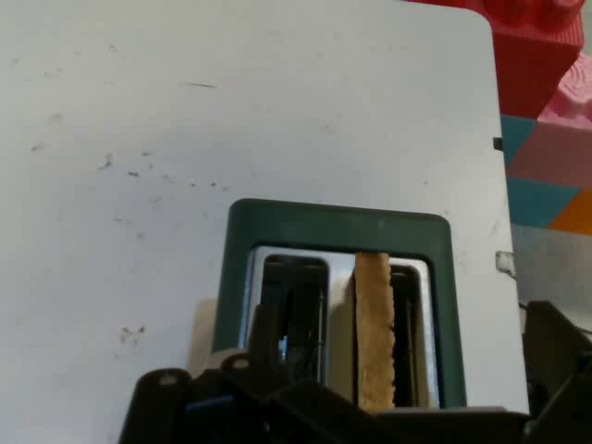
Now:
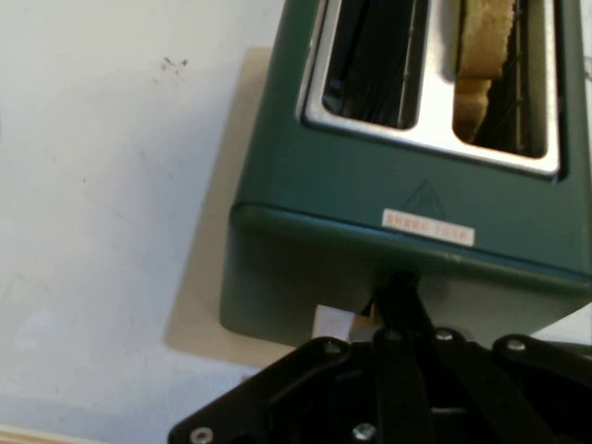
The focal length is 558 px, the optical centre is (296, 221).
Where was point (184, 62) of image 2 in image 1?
[141, 329]
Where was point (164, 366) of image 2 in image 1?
out of view
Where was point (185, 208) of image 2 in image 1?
out of view
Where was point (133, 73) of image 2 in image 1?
[96, 350]
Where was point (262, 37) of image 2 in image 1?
[210, 287]
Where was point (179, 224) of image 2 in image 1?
out of view
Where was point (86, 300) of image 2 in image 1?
out of view
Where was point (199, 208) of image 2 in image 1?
out of view
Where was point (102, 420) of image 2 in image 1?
out of view
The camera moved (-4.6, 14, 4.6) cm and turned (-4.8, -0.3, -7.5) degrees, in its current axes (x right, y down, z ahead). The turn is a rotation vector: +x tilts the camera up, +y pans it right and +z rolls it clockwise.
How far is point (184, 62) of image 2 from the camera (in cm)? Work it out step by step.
Match in image 1: (141, 329)
Lens distortion: small
Corrected for the turn = (141, 329) rotated by (4.8, 0.3, 7.5) degrees = (136, 261)
Shift in y = 261 - 62 = 199 px
Pixels from centre = 261 - 221 = 40 px
Depth = (focal length · move down - pixels from centre · move ahead) / shift = (558 · 14 - 40 · 4.6) / 199 = (7812 - 184) / 199 = 7628 / 199 = 38.3 cm
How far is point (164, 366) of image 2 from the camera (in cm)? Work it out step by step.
Match in image 1: out of view, so can't triangulate
Estimated depth ≈ 30.0 cm
